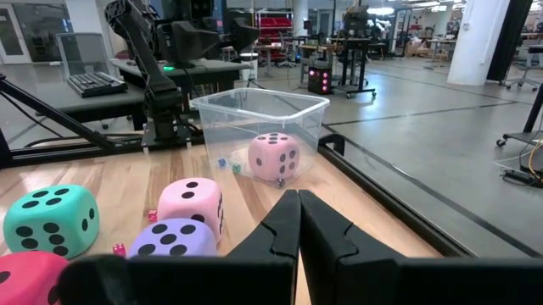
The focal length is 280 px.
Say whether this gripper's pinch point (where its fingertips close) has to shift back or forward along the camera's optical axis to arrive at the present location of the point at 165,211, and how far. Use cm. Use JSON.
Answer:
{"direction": "forward", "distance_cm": 24.6}

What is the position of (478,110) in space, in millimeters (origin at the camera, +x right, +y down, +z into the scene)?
(3092, -639, 4071)

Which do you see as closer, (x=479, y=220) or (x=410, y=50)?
(x=479, y=220)

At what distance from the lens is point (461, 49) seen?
5.202 meters

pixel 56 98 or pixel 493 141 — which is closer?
pixel 56 98

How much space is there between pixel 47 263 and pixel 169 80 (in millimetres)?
515

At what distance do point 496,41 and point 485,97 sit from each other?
4.039 ft

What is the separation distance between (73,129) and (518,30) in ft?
22.771

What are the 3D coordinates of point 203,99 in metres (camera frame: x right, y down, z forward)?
(-0.149, -0.117, 0.597)

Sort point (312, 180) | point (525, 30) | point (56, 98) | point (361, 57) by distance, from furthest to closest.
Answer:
point (525, 30) > point (361, 57) > point (56, 98) > point (312, 180)

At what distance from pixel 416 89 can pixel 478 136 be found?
8.066ft

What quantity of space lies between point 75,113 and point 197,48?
673mm

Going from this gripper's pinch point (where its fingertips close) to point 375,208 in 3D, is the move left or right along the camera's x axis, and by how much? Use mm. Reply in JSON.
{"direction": "right", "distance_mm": 170}

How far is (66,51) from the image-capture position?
122.74 inches

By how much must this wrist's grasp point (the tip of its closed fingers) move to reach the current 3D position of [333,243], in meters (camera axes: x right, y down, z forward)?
(0.004, 0.003, -0.045)

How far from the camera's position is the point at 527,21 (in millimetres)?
5196

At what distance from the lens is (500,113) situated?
391.6cm

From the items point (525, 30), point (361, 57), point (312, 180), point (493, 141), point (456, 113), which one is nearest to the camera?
point (312, 180)

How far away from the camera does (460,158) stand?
2635 mm

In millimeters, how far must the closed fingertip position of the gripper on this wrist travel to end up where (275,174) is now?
434

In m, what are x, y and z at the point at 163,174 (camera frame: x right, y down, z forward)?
(-0.237, 0.045, 0.599)

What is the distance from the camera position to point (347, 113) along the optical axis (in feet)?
13.046

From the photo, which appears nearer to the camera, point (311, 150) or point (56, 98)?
point (311, 150)

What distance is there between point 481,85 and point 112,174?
6.746 meters

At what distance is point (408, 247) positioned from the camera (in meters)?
0.392

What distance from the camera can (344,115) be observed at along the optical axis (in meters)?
3.852

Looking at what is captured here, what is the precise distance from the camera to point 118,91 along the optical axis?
3.380 feet
